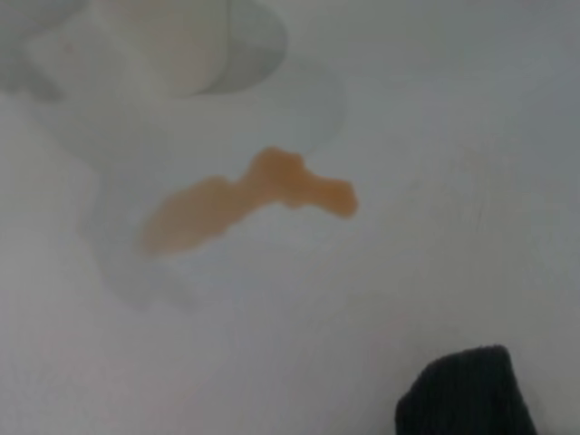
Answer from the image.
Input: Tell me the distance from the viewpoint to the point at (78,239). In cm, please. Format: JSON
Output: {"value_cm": 26.7}
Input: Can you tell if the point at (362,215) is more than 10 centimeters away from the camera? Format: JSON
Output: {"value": true}
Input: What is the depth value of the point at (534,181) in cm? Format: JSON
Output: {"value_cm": 26.8}
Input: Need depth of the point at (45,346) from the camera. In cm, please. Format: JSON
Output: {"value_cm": 24.1}
